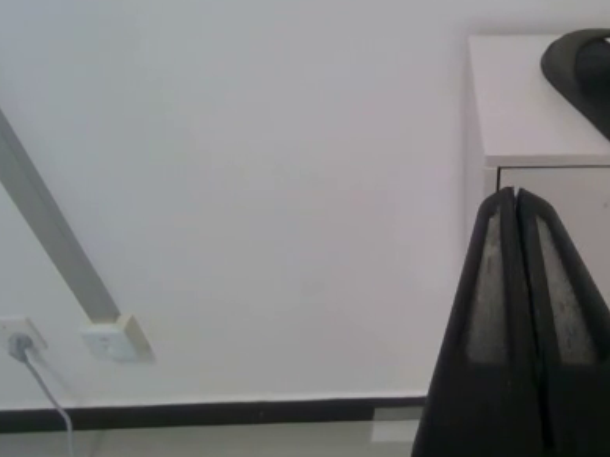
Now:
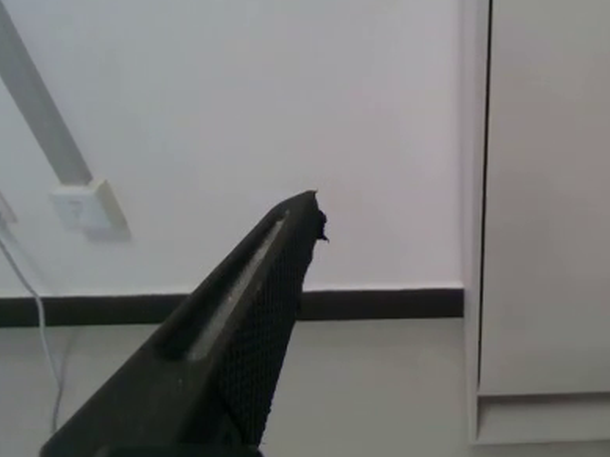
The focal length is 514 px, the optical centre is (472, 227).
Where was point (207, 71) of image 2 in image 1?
[228, 233]
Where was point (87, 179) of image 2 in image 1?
[115, 316]
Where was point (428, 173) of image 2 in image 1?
[432, 307]
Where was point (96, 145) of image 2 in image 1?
[123, 290]
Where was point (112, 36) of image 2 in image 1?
[141, 208]
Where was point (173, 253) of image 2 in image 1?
[192, 371]
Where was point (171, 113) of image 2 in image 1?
[194, 265]
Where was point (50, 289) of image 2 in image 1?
[74, 402]
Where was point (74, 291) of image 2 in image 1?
[98, 401]
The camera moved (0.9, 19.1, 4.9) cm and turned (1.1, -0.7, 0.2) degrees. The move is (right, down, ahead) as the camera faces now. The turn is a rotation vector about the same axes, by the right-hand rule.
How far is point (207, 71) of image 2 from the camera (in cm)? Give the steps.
Match in image 1: (228, 233)
Lens distortion: small
With the camera's turn undone = (228, 233) rotated by (-1.1, 0.7, -0.2) degrees = (236, 244)
Shift in y = 244 − 71 = 173 px
Pixels from centre = 244 − 227 = 17 px
Depth = (focal length × move down − pixels from centre × move ahead) / shift = (514 × 19.1 − 17 × 4.9) / 173 = (9817.4 − 83.3) / 173 = 9734.1 / 173 = 56.3 cm
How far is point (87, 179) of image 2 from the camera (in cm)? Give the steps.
Match in image 1: (115, 316)
Lens distortion: small
With the camera's turn undone = (115, 316) rotated by (-1.1, 0.7, -0.2) degrees = (123, 327)
Shift in y = 327 − 179 = 148 px
Pixels from centre = 327 − 227 = 100 px
Depth = (focal length × move down − pixels from centre × move ahead) / shift = (514 × 19.1 − 100 × 4.9) / 148 = (9817.4 − 490) / 148 = 9327.4 / 148 = 63.0 cm
